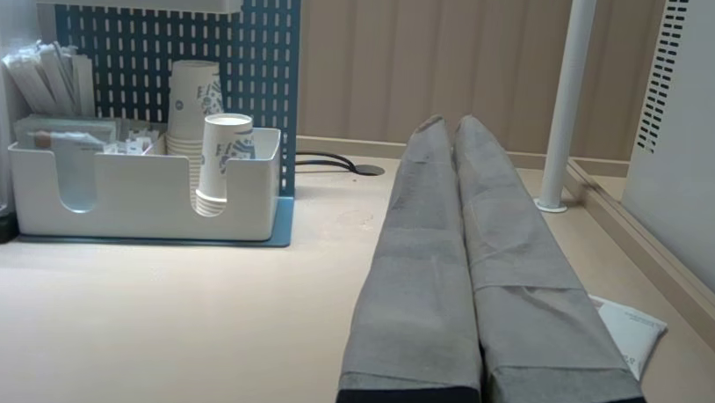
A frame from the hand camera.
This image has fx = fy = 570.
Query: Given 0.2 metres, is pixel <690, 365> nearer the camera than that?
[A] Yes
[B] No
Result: B
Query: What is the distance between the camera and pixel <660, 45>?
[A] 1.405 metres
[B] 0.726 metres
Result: B
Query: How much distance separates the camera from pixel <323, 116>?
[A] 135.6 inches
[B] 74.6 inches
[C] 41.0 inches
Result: C
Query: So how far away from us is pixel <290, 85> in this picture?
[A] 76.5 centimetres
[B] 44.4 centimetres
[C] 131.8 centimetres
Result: A
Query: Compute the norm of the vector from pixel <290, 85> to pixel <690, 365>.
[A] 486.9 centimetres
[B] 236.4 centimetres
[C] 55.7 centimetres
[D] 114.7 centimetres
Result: C
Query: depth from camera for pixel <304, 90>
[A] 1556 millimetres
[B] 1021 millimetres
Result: B
